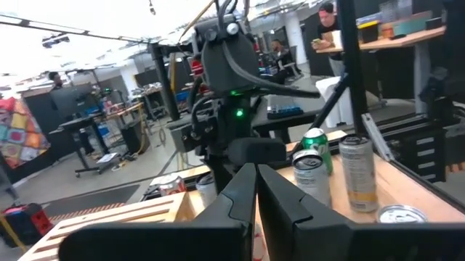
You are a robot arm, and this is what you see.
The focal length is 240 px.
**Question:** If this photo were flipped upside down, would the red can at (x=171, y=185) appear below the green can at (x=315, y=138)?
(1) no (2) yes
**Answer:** 1

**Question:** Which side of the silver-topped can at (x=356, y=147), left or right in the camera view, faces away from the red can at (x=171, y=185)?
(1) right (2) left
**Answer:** 1

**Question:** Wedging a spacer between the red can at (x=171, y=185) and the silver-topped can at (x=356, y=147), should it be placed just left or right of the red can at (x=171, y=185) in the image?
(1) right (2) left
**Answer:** 1

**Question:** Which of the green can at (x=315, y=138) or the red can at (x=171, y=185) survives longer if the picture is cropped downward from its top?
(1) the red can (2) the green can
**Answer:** 1

